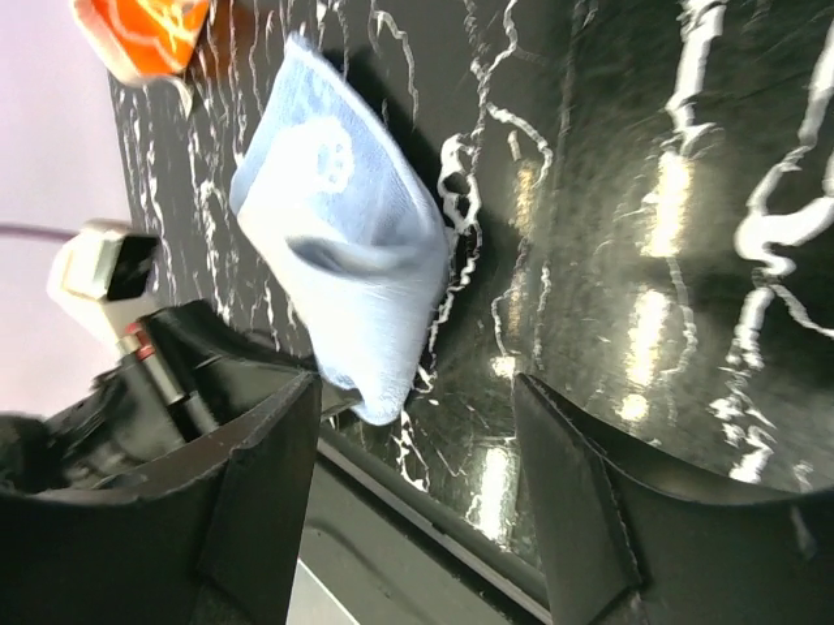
What's the remaining forward stroke to the light blue towel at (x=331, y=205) in cm? Leave out the unit.
Answer:
14.5
How far left or right should I steer the arm to line up with the light blue towel in cm? Leave out the unit. Positive means right.
Answer:
-4.7
